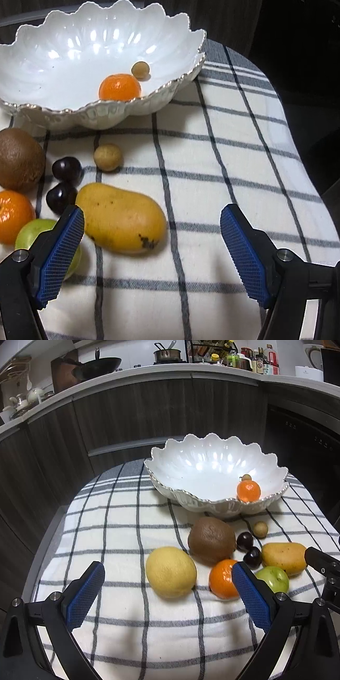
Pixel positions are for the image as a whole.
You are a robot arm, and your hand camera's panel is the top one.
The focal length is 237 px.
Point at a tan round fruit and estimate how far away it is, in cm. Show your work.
Position in the image: (107, 157)
Edges: (105, 143), (111, 172)
Span in the image = √((111 - 105)² + (172 - 143)²) = 30 px
Physical span ≈ 2.6 cm
Distance from the camera = focal length · physical span / span in the image = 237 · 2.6 / 30 = 20.5 cm
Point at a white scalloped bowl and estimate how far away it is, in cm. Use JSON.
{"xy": [56, 61], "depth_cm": 33.4}
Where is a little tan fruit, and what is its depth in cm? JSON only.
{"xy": [139, 70], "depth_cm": 28.3}
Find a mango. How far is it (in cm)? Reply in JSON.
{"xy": [120, 217], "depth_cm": 15.7}
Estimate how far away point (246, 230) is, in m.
0.09
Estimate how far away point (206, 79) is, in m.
0.32
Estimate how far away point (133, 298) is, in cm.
14.8
